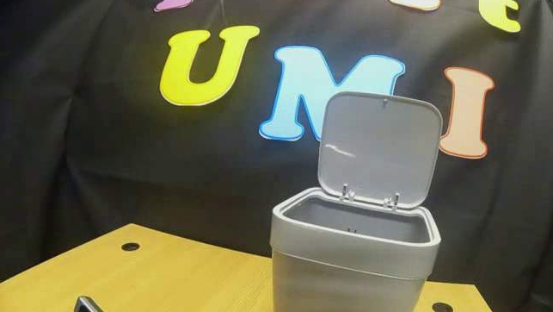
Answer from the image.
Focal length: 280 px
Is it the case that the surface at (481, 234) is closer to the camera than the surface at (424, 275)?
no
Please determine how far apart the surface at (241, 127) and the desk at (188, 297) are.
approx. 19.4 inches
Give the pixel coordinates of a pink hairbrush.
I can't answer that: there isn't a pink hairbrush in the photo.
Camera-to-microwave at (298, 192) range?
I can't find the microwave in this picture.
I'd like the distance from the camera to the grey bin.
approx. 10.2 inches
